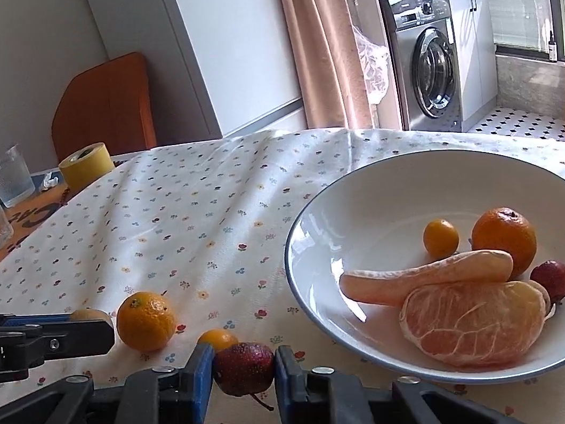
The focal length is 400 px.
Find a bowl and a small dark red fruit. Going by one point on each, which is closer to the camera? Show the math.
Bowl: at (342, 225), depth ≈ 26.3 cm
Small dark red fruit: at (244, 367), depth ≈ 12.3 cm
Depths: 12.3 < 26.3
Closer to the camera: small dark red fruit
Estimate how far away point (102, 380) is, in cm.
23.8
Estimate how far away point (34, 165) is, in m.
1.22
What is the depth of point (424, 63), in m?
1.47
